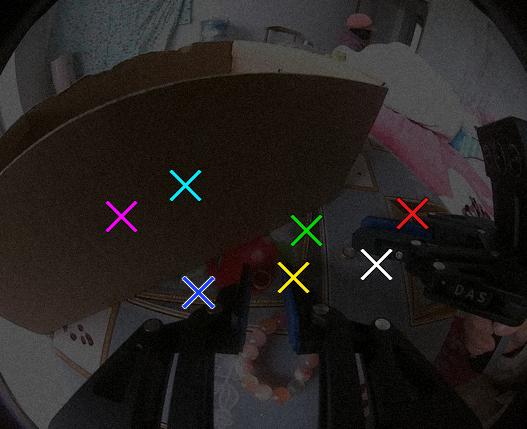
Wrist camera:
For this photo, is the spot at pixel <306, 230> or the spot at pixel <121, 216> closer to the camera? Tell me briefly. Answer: The spot at pixel <121, 216>, it seems.
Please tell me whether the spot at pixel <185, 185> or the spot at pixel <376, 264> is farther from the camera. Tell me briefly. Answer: The spot at pixel <376, 264> is farther.
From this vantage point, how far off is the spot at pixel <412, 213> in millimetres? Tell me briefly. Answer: 178 mm from the camera.
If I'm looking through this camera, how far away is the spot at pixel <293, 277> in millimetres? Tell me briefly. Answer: Maybe 103 mm.
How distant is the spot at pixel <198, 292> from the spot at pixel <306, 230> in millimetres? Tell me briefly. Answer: They're about 93 mm apart.
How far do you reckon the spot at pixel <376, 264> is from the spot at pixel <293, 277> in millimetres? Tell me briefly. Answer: Around 89 mm.
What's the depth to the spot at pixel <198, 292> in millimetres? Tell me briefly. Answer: I'd say 120 mm.
